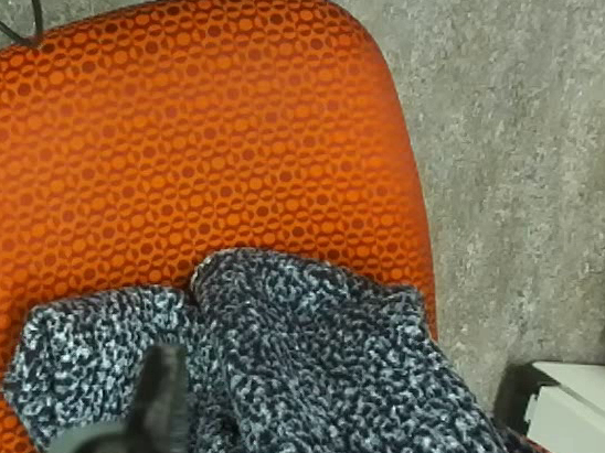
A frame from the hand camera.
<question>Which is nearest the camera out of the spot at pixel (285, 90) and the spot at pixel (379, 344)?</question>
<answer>the spot at pixel (379, 344)</answer>
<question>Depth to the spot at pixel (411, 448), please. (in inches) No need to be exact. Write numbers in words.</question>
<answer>twenty-two inches</answer>
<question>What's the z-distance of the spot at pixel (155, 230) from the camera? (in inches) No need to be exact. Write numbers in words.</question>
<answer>thirty-one inches</answer>
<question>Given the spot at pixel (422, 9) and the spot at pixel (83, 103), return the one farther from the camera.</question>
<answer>the spot at pixel (422, 9)</answer>
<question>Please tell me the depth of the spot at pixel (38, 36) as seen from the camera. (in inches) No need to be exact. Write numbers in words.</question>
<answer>thirty inches</answer>
